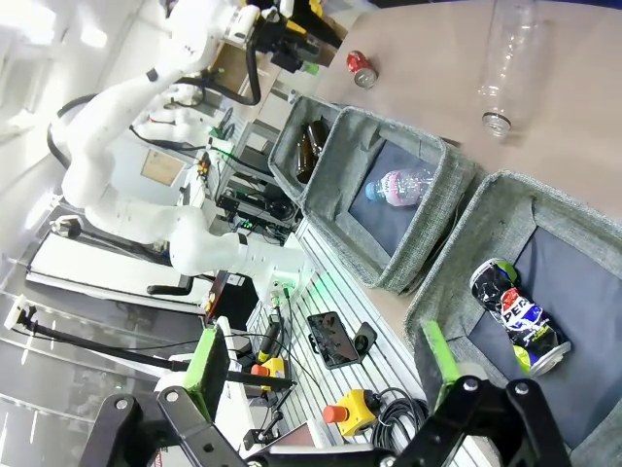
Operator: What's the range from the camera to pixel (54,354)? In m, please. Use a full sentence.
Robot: Measured from the camera, pixel (54,354) is 2.58 metres away.
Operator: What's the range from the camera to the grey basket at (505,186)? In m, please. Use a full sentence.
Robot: Measured from the camera, the grey basket at (505,186) is 0.34 metres away.
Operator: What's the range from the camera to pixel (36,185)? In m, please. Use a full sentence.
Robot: Measured from the camera, pixel (36,185) is 3.21 metres away.
